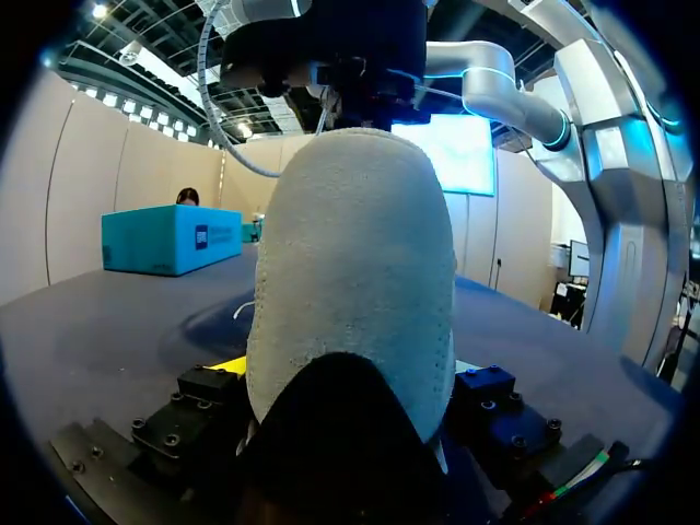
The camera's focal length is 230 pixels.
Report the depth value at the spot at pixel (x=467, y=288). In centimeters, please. about 42.3 cm
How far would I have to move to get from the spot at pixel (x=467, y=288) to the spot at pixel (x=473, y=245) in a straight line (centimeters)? about 200.3 cm
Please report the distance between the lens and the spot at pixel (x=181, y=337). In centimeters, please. about 16.7 cm
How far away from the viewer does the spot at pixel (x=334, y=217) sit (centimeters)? about 6.8 cm
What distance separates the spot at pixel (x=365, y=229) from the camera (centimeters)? about 6.8 cm
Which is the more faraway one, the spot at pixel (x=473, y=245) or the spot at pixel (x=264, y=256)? the spot at pixel (x=473, y=245)
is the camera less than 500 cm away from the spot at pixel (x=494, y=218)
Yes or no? yes
